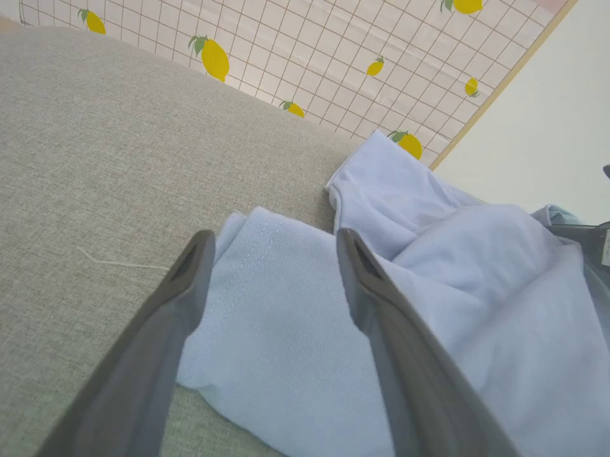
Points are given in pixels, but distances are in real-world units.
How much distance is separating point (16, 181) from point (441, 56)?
86.0cm

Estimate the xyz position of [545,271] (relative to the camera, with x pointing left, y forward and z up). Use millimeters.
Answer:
(-178, 251, -32)

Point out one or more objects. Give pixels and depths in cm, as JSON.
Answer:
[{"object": "lemon wall", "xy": [302, 51], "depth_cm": 75.8}]

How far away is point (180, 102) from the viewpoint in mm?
264

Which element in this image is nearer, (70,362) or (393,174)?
(70,362)

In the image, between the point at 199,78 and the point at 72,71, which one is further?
the point at 199,78

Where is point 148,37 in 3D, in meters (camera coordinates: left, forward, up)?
(0.414, 0.751, 0.511)

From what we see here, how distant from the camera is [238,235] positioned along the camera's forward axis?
0.465 ft

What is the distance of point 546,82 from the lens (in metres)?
0.93

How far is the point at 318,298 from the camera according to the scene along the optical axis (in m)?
0.15

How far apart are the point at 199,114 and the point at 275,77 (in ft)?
2.03

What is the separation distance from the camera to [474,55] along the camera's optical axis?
0.74 m

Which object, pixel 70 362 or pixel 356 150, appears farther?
pixel 356 150

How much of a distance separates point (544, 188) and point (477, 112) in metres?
0.53

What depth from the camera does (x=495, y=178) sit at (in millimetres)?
1150

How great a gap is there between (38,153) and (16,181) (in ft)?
0.09

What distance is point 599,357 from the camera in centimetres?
19.1

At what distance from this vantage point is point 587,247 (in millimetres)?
269
